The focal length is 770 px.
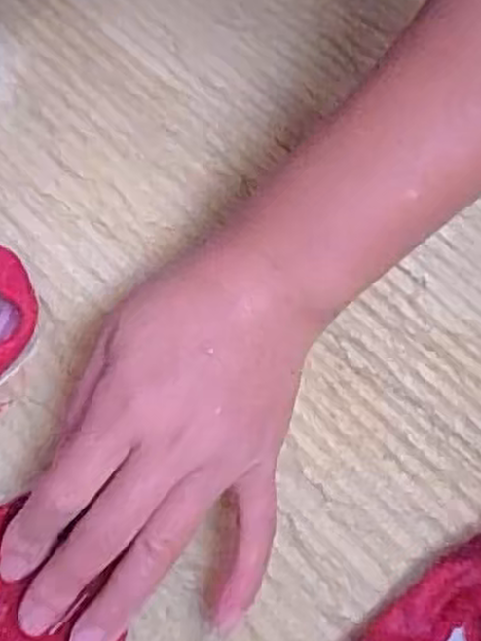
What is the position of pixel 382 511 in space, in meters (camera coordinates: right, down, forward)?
(0.056, 0.076, 0.301)

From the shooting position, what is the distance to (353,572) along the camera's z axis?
0.953 feet

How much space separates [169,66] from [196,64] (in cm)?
1.4

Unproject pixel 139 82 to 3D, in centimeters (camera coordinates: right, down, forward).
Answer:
(-5.2, -12.2, 39.6)

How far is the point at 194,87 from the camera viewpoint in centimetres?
39.7

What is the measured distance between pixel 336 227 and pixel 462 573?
0.447 feet

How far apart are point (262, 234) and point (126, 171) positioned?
4.99 inches

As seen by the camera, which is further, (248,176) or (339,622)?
(248,176)

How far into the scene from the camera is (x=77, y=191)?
0.363 m

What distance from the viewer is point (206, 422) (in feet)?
0.858

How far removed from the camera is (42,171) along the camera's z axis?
36.6 centimetres

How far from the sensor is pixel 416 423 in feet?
1.044

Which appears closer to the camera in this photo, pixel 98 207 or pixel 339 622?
pixel 339 622

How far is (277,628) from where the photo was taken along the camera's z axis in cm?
27.9

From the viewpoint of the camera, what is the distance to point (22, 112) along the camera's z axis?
1.250 ft

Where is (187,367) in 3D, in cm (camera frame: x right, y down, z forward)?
(-1.8, 1.6, 26.3)

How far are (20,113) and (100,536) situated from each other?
223 mm

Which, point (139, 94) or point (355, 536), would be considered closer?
point (355, 536)

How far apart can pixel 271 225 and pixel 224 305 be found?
1.26 inches

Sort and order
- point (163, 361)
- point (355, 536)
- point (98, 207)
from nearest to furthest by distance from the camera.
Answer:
point (163, 361), point (355, 536), point (98, 207)

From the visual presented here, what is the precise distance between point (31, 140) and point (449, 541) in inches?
10.38

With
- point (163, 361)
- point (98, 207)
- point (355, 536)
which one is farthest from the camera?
point (98, 207)

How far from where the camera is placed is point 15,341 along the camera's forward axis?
313 mm
